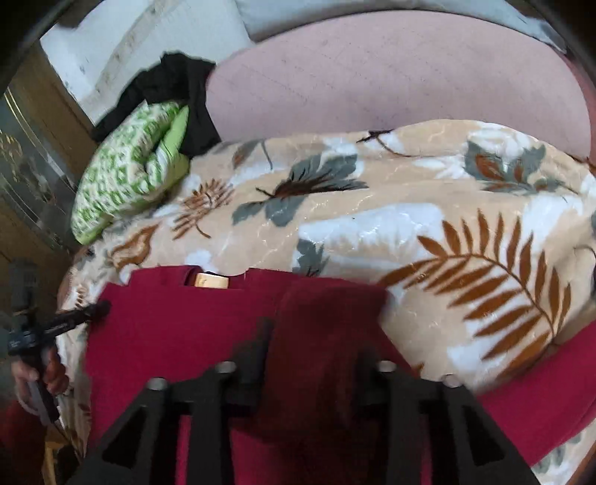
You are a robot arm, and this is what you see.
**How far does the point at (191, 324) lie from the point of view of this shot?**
16.5 centimetres

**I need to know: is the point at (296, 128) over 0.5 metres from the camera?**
no

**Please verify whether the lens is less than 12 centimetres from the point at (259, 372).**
yes

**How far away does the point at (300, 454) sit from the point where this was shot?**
8.6 centimetres

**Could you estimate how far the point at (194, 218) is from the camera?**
28.6 centimetres

